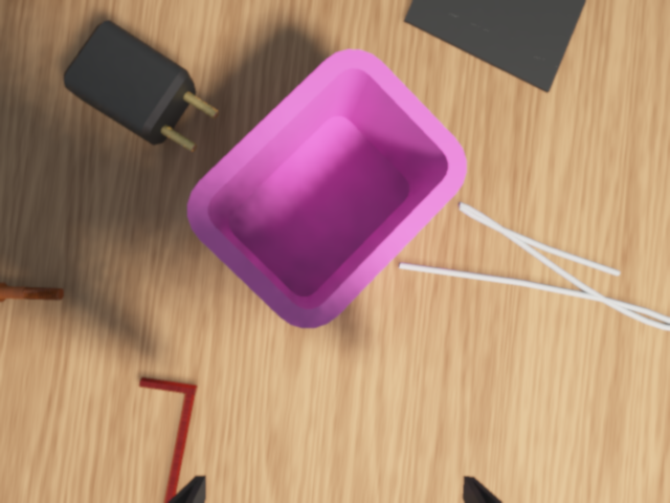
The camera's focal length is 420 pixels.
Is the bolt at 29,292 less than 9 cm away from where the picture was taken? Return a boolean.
False

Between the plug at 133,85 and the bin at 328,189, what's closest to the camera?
The plug.

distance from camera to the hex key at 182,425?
20.4 cm.

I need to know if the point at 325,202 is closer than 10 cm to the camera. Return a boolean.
False

